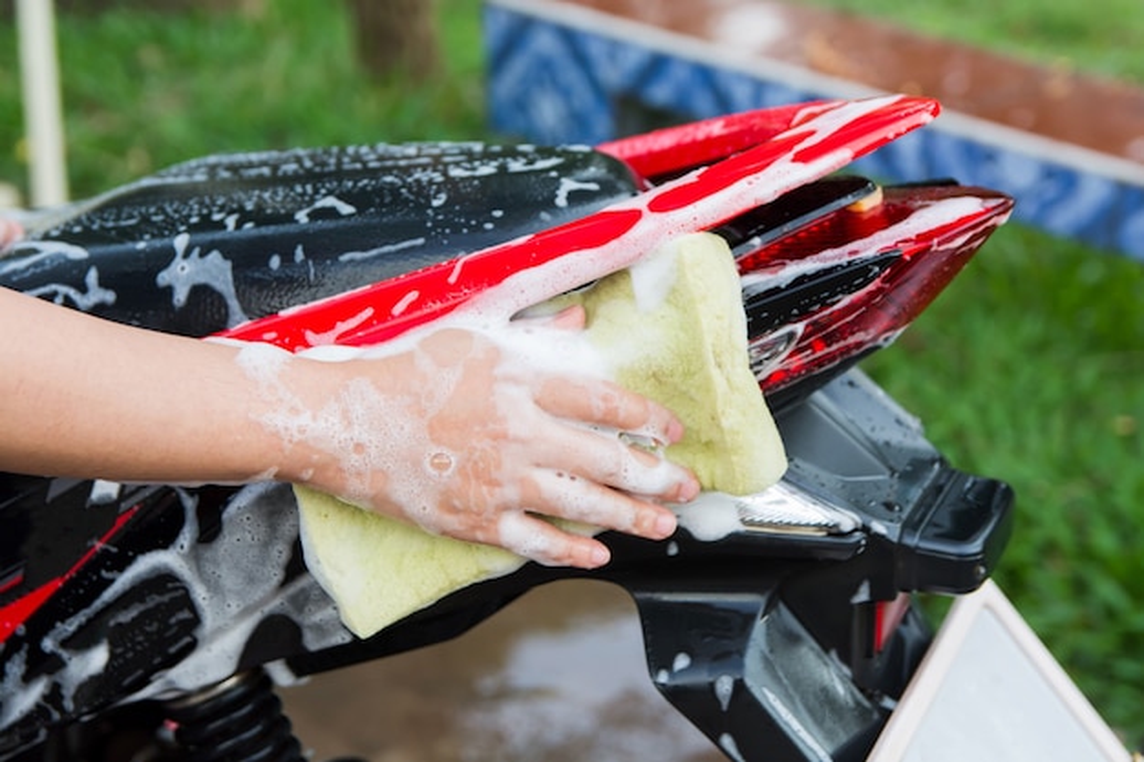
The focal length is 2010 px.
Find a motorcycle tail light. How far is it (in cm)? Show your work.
Location: (856, 276)
Endpoints: (750, 338), (1006, 196)
Size in pixels = √((1006 − 750)² + (338 − 196)²) = 293 px
True size ≈ 11.8 cm
Distance = focal length × true size / size in pixels = 2010 × 11.8 / 293 = 80.9 cm
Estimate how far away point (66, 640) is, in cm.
83.3
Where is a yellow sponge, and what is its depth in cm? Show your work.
Location: (647, 359)
Endpoints: (333, 596), (742, 322)
Size in pixels = √((742 − 333)² + (596 − 322)²) = 492 px
True size ≈ 18.7 cm
Distance = focal length × true size / size in pixels = 2010 × 18.7 / 492 = 76.4 cm
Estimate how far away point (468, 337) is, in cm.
76.0
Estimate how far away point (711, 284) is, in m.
0.752
